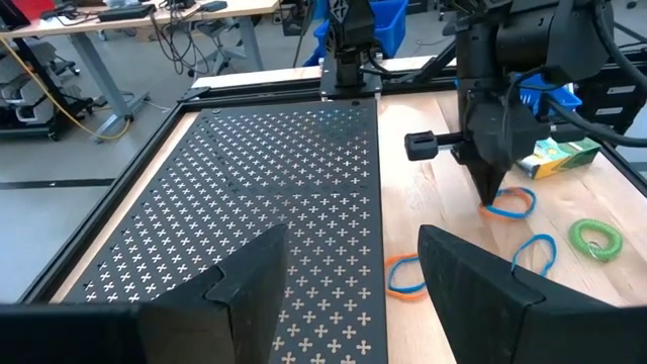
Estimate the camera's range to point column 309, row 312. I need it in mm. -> 327 millimetres or so.
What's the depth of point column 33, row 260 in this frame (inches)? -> That's 62.7 inches.
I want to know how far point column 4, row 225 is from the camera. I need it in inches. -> Around 70.9 inches.
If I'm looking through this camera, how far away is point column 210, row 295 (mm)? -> It's 62 millimetres away.
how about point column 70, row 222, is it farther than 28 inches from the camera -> yes
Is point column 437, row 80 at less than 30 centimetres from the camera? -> no
